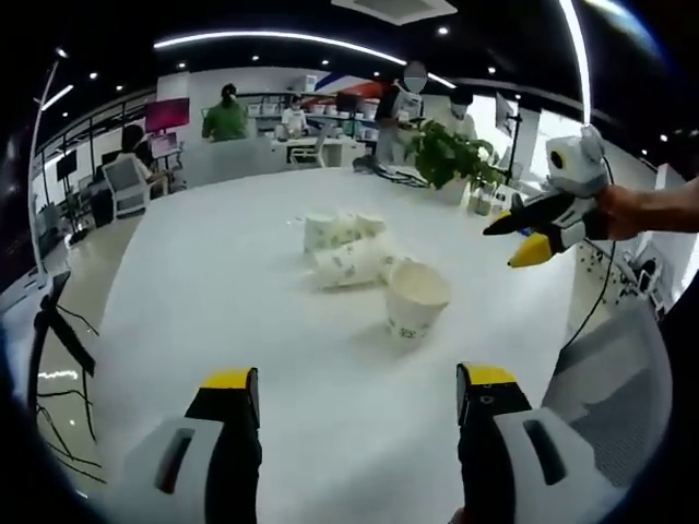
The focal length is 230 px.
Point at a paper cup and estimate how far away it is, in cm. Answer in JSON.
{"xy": [418, 294], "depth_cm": 25.1}
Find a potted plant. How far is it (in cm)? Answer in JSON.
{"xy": [452, 161], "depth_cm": 69.6}
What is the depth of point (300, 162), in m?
2.563
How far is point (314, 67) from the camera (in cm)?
378.4
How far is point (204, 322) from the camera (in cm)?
26.6
